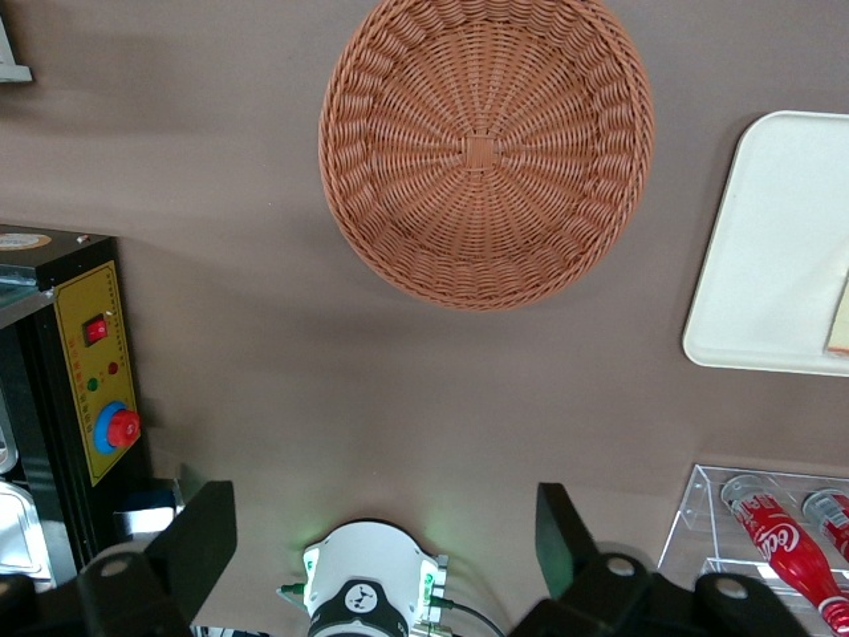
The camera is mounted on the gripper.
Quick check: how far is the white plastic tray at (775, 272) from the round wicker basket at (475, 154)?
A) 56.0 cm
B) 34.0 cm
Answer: B
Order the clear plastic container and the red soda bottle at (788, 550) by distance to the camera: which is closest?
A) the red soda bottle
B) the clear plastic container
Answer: A
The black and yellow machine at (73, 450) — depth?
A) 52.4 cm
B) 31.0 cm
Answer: A
